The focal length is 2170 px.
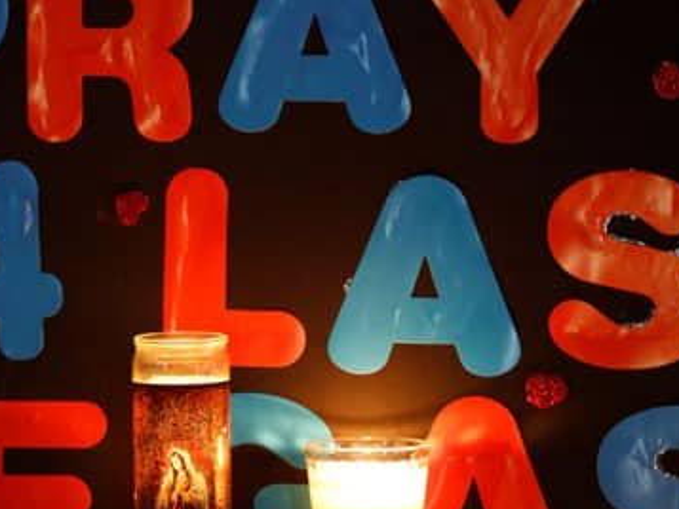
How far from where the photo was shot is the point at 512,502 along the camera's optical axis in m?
3.56

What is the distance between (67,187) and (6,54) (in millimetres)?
239

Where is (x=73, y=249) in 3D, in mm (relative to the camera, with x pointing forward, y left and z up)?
(3513, 433, 7)

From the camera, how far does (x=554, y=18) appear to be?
11.7 ft

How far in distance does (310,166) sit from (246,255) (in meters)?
0.18

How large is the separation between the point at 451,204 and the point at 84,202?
1.96 feet

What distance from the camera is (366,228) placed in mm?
3547

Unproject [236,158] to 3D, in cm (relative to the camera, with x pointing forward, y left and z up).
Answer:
(354, 17, 16)

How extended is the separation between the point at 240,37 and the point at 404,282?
480 mm

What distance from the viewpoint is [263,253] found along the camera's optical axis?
3.55 m

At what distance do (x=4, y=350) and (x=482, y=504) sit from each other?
81 centimetres

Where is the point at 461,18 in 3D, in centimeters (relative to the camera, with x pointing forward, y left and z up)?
(356, -20, 39)

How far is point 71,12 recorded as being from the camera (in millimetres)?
3508

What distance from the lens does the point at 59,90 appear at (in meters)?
3.51

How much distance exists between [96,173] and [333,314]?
1.48 ft

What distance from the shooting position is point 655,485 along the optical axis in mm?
3573

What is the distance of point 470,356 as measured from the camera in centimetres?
356

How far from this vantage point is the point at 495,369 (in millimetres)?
3562
